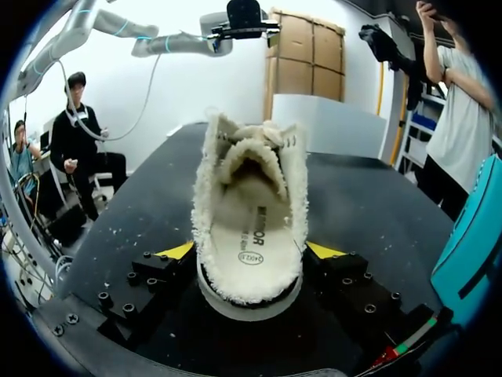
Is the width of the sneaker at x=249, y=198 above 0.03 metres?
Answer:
yes
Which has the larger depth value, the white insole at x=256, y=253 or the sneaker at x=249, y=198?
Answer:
the sneaker
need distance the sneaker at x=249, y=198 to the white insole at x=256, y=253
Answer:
approx. 5.8 centimetres
